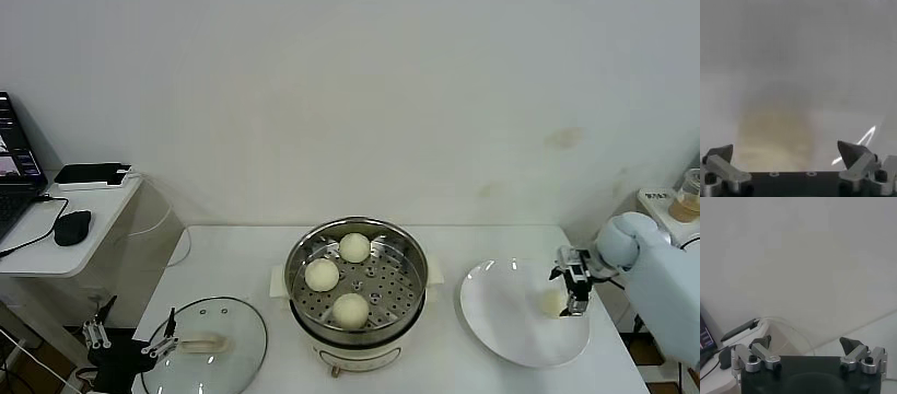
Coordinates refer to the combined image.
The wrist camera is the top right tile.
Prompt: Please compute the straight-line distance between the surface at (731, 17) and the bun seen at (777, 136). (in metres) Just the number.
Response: 0.133

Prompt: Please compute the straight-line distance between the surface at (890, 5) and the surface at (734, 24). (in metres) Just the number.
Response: 0.187

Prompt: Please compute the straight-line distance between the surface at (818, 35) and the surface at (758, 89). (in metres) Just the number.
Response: 0.090

